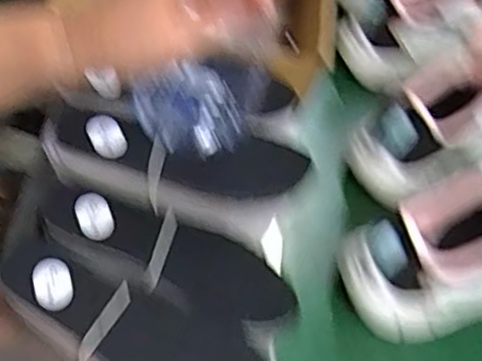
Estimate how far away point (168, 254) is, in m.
0.47
